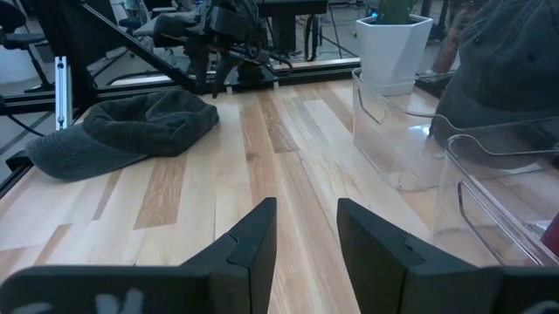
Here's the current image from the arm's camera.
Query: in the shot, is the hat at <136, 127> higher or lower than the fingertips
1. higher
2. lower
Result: 1
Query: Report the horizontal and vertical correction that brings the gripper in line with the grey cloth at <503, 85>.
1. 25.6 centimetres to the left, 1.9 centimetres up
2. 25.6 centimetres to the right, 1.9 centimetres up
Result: 2
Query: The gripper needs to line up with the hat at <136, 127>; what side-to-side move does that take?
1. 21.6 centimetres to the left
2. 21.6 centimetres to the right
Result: 1
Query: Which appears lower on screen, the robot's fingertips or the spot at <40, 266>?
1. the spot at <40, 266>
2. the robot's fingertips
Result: 1
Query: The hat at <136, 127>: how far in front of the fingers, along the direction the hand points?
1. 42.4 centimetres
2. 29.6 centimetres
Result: 2
